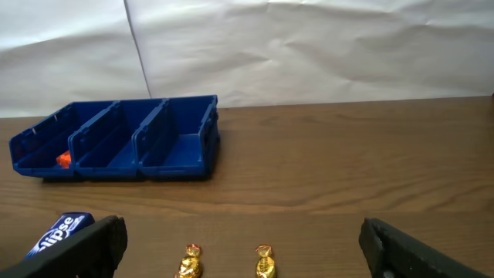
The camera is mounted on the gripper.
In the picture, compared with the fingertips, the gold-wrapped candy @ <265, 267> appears lower.
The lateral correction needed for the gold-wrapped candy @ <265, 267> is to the right.
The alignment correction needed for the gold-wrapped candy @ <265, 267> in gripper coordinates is 1 inch right and 6 inches down.
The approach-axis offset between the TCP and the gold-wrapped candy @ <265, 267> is 3 inches.
